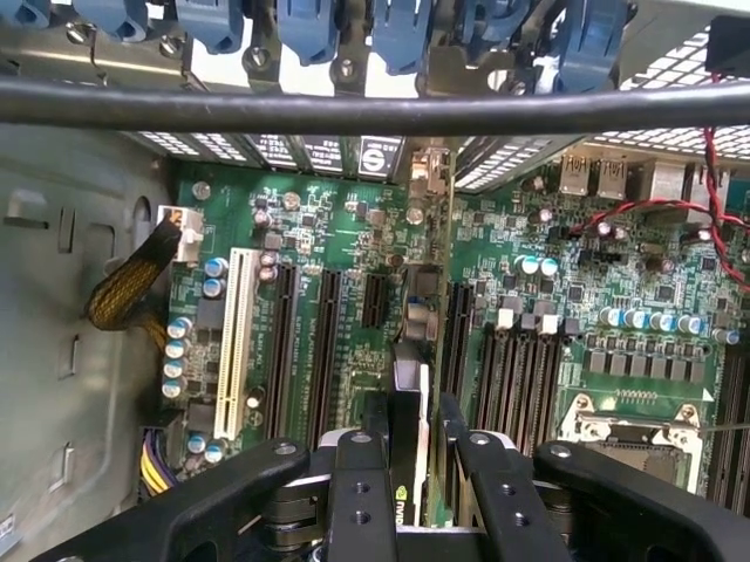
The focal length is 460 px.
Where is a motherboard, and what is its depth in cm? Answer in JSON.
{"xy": [574, 328], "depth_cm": 20.7}
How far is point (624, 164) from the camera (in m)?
0.206
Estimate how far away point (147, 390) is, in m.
0.218
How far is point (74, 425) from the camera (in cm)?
16.4
